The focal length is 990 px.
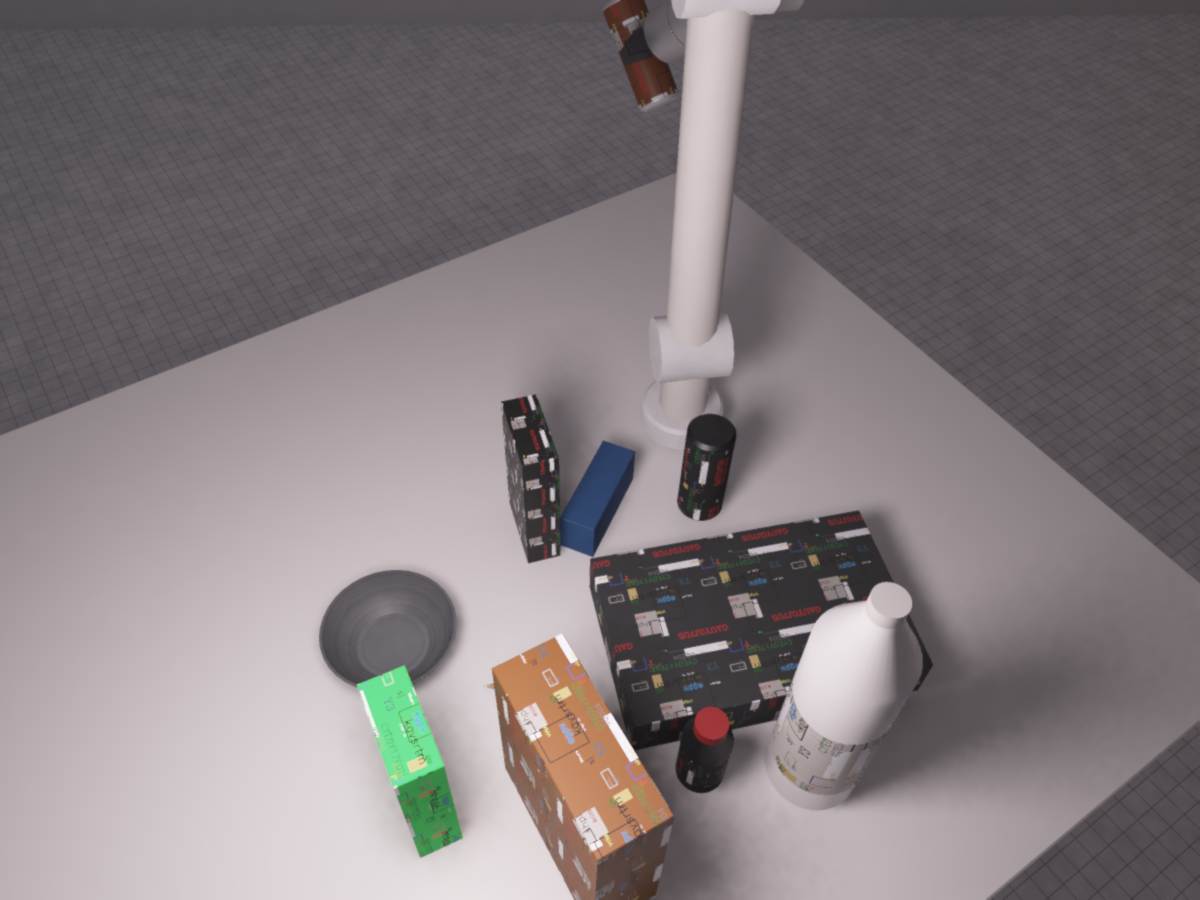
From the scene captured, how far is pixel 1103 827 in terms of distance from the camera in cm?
173.0

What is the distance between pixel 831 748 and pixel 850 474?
0.438m

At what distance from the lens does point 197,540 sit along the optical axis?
43.36 inches

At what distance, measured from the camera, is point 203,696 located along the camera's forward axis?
98.5 centimetres

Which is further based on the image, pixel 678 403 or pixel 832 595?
pixel 678 403

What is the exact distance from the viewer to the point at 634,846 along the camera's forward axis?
715mm

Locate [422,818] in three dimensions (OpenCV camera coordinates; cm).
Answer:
(-14.9, 30.9, 82.5)

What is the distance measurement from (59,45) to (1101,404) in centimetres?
339.1

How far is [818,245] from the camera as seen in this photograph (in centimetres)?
272.4

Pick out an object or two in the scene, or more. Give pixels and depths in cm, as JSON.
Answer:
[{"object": "can", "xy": [644, 72], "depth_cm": 122.1}, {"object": "bottle", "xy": [704, 750], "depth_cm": 87.2}]

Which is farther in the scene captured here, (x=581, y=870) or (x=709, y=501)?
(x=709, y=501)

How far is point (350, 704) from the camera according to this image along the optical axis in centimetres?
98.3

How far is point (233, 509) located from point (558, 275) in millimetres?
550

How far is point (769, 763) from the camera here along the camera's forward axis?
93.5cm

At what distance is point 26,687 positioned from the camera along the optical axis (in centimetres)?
98.6

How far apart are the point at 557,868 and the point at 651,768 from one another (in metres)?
0.128

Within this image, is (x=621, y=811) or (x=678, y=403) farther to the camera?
(x=678, y=403)

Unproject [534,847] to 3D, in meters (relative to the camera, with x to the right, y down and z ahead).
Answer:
(-0.060, 0.363, 0.899)
